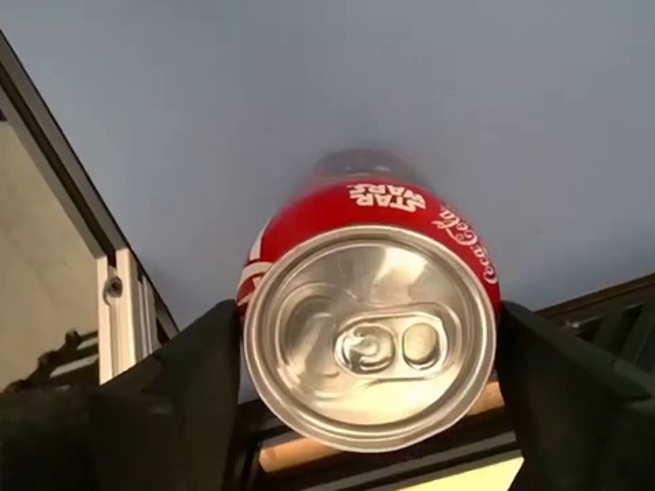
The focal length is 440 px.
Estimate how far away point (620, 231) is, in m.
0.178
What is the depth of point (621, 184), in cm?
17.2
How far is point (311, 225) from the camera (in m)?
0.089
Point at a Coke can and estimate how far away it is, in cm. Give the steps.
Pixel: (369, 292)
Endpoints: (265, 227), (476, 400)
Span in the image = √((476 − 265)² + (400 − 227)²) = 273 px
True span ≈ 5.8 cm
Distance = focal length × true span / span in the image = 440 × 5.8 / 273 = 9.3 cm
